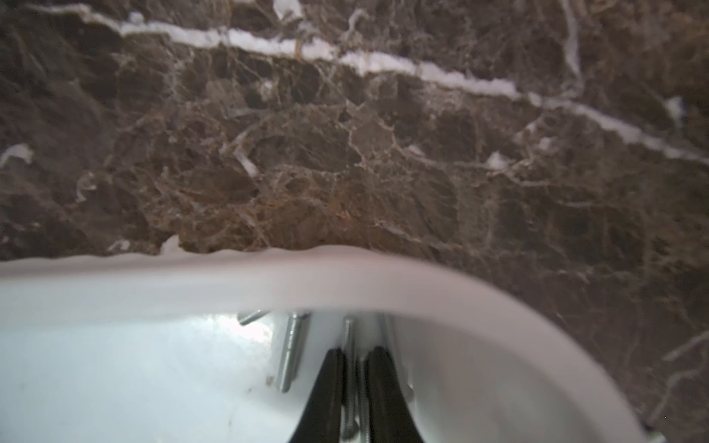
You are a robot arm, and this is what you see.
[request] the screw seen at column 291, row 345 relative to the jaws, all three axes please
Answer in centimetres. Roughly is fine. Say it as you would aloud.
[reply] two centimetres left, one centimetre up, zero centimetres forward
